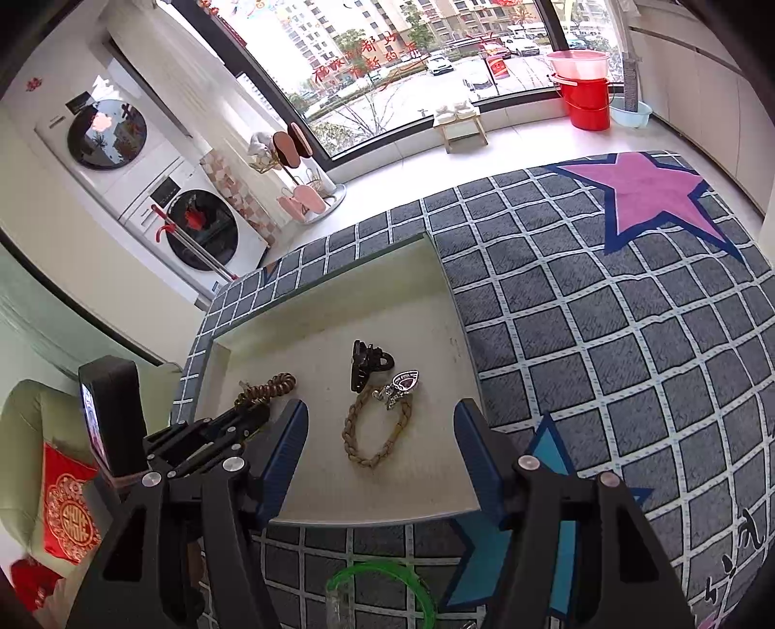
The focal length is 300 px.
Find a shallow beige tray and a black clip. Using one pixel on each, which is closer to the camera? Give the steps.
Shallow beige tray: at (394, 302), depth: about 25.7 cm
Black clip: at (367, 359), depth: about 21.7 cm
Compare the depths: 21.7 < 25.7
Closer to the camera: black clip
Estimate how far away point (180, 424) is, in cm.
20.5
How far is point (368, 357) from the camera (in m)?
0.217
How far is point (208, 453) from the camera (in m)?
0.167
